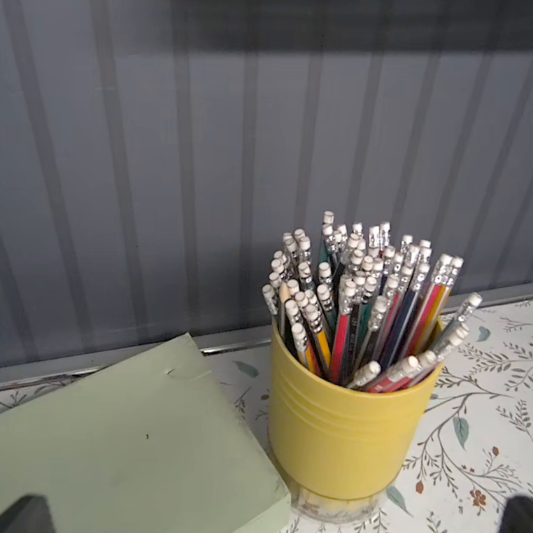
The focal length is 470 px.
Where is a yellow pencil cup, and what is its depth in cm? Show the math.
Pixel: (340, 434)
Opposite edges: (268, 418), (408, 449)
Apparent span = sqrt((408 - 268)^2 + (449 - 418)^2) = 143 px
Real span: about 9.6 cm
Distance = focal length * real span / apparent span = 470 * 9.6 / 143 = 31.6 cm
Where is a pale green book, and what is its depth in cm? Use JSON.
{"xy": [140, 455], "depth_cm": 35.7}
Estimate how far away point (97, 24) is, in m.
0.346
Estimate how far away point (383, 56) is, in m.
0.417
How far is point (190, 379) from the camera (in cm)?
41.0
